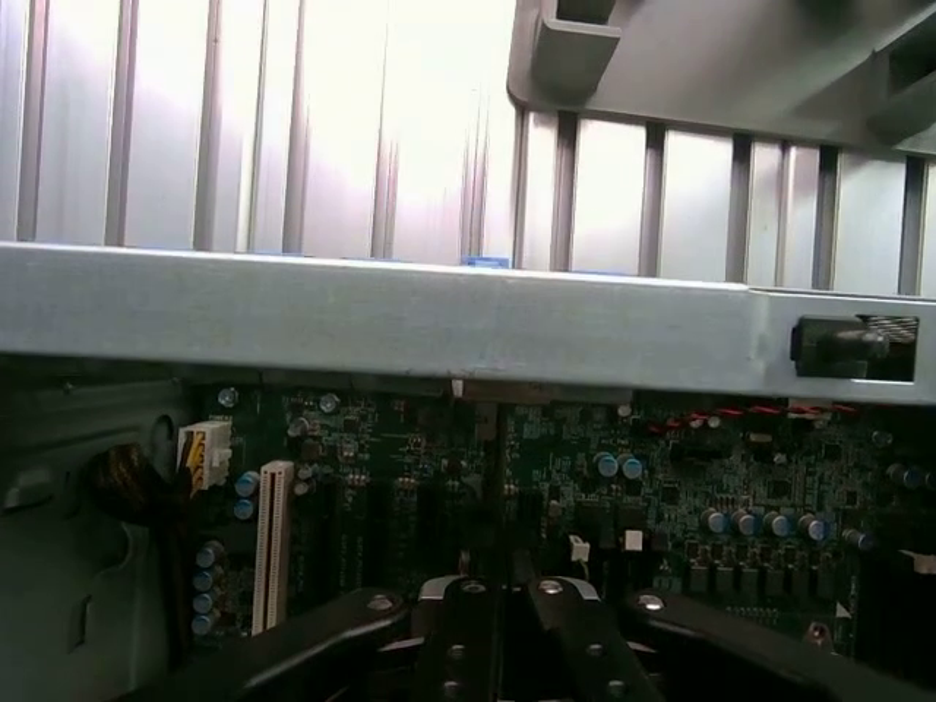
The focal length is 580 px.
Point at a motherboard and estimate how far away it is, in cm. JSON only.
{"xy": [746, 505], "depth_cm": 23.6}
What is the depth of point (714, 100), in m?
0.251
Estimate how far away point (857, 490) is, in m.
0.237
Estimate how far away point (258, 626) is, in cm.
22.2
